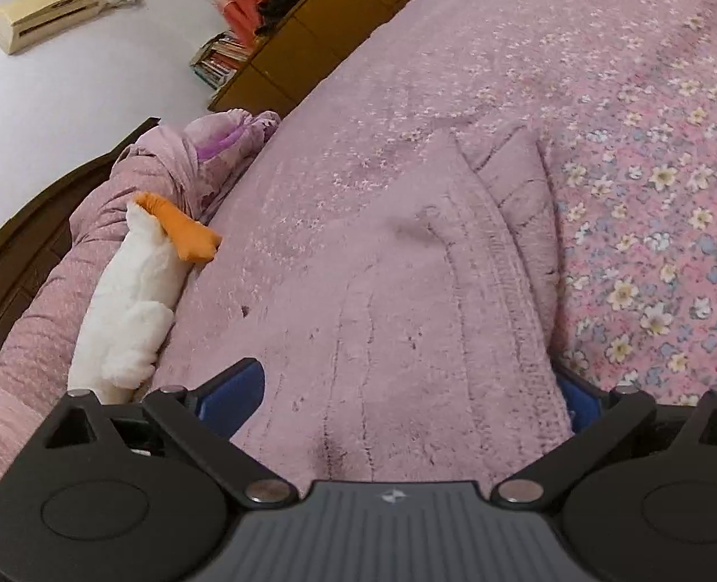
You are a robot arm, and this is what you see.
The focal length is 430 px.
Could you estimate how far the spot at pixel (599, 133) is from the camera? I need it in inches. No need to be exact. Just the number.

6

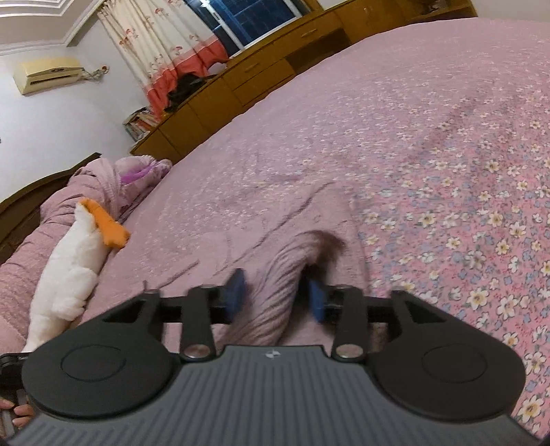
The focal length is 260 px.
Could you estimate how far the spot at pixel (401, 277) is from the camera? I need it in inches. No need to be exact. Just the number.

5

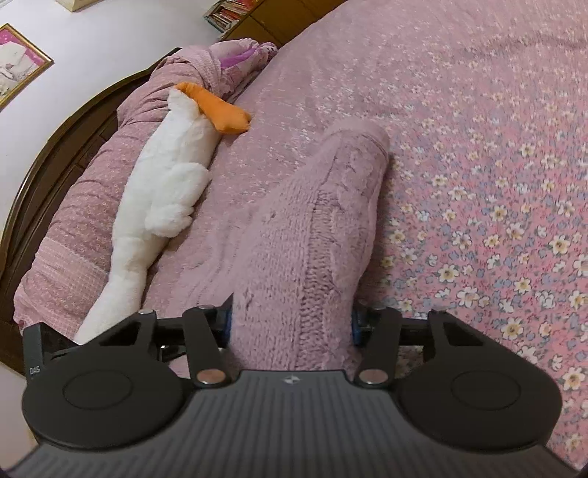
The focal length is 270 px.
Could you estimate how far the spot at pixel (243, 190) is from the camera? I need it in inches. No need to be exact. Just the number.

17

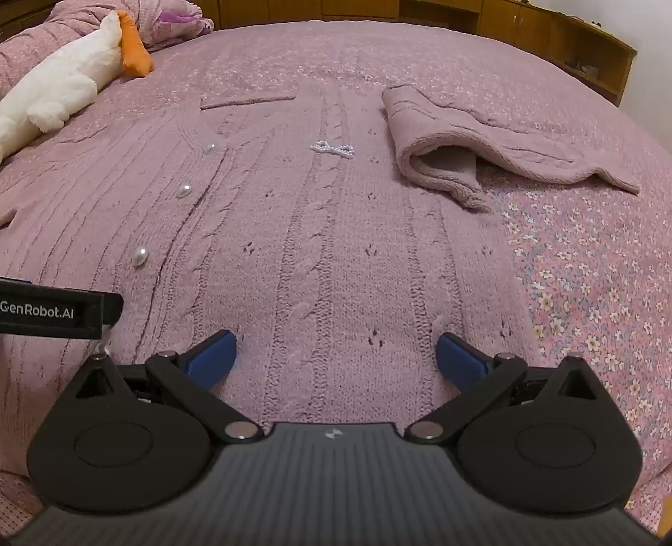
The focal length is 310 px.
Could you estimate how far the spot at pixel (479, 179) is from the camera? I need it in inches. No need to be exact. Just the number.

10

